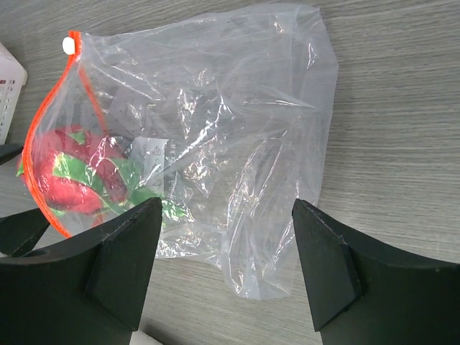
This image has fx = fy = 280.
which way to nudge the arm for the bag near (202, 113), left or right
left

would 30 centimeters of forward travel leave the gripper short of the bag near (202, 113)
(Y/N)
N

